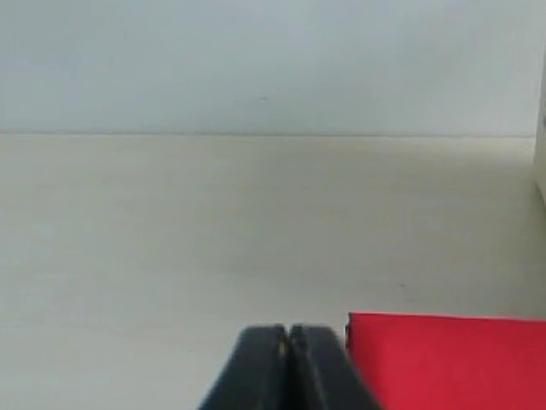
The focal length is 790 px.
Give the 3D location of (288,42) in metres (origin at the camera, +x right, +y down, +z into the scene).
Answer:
(0.013, -0.135, 0.653)

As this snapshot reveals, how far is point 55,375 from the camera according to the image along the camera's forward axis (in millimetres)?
429

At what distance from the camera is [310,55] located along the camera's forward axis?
659 mm

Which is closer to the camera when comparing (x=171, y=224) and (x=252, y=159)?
(x=171, y=224)

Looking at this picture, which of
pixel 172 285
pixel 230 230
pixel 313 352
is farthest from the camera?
pixel 230 230

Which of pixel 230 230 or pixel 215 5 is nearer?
pixel 230 230

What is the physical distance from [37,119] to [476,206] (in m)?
0.384

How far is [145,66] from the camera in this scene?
670 mm

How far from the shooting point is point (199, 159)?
2.140 feet

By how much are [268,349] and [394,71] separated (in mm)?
582

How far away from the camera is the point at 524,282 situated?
1.636 feet

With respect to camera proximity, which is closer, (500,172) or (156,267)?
(156,267)

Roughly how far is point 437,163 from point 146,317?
0.290 m

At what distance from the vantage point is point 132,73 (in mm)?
673

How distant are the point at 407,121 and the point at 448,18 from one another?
0.097 meters

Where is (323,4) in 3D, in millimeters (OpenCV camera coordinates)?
(41, -163, 635)

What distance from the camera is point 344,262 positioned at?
52.0 centimetres

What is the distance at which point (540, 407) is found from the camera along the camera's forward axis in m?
0.393

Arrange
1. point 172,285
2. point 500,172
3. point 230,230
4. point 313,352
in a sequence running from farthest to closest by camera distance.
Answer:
point 500,172 → point 230,230 → point 172,285 → point 313,352

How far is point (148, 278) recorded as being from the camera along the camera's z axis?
19.88 inches

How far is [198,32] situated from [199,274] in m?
0.236

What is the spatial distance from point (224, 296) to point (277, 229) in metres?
0.086

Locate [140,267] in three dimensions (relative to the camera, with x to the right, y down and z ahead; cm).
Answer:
(-8.6, 4.0, 51.6)
